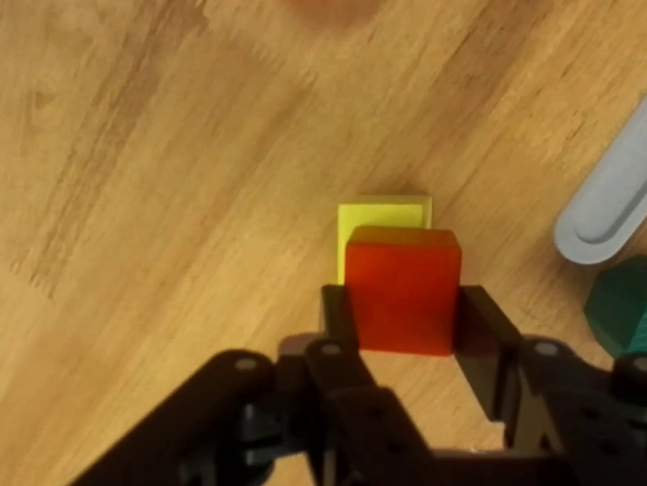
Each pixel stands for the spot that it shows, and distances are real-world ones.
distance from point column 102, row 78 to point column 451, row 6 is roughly 13.0 cm
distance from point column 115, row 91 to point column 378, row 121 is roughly 10.0 cm
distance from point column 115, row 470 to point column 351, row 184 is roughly 15.0 cm
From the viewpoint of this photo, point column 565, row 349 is 12.9 cm away.
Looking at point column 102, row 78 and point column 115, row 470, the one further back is point column 102, row 78.
